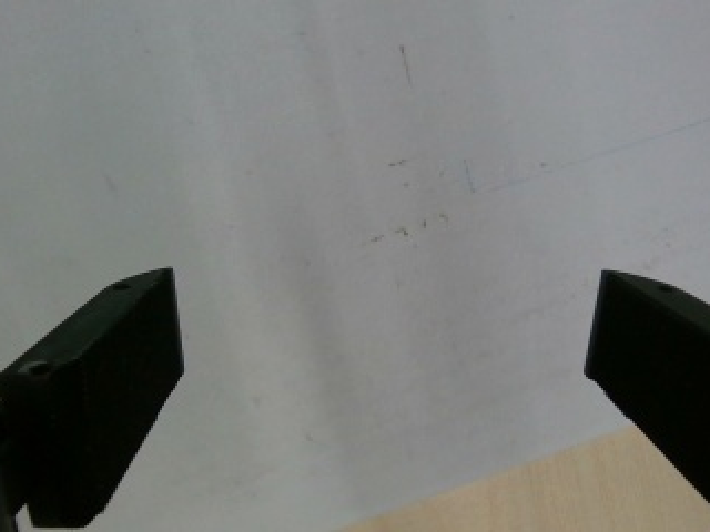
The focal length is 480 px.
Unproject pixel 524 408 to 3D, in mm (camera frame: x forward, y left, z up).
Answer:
(213, -74, -63)

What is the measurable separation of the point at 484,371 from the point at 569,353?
0.126ft

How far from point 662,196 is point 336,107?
14.5 centimetres

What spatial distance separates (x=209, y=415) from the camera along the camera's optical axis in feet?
0.645

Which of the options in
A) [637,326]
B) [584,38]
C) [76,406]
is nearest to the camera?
[76,406]

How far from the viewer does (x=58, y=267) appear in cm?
18.3

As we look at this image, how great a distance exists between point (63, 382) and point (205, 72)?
0.151 meters

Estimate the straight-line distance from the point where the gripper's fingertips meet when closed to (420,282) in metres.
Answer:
0.092

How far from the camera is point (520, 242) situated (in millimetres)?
205

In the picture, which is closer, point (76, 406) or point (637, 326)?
point (76, 406)

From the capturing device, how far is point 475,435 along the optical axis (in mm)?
212

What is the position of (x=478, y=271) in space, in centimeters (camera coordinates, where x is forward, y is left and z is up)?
(20.4, -5.1, -0.2)

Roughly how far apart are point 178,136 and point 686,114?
0.693 ft

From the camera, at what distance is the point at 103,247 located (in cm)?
18.5

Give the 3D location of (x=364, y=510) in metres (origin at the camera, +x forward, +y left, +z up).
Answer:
(0.209, -0.004, -0.107)

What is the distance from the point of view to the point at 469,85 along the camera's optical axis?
196 mm

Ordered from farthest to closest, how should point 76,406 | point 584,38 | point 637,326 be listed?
point 584,38
point 637,326
point 76,406

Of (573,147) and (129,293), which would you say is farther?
(573,147)

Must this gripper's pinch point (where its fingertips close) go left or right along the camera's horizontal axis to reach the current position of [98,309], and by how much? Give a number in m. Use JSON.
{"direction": "left", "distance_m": 0.047}

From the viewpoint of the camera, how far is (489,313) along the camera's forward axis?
207 mm

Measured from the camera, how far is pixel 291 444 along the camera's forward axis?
0.663 ft

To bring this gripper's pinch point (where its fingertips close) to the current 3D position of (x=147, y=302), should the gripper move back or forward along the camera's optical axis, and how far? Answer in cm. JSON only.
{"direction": "back", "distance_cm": 2.9}

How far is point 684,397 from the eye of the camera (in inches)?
3.04

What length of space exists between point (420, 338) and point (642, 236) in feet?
0.348

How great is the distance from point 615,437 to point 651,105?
0.480 feet

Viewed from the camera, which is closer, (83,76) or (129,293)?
(129,293)

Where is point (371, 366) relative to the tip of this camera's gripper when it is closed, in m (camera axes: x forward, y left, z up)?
(0.090, -0.002, -0.036)
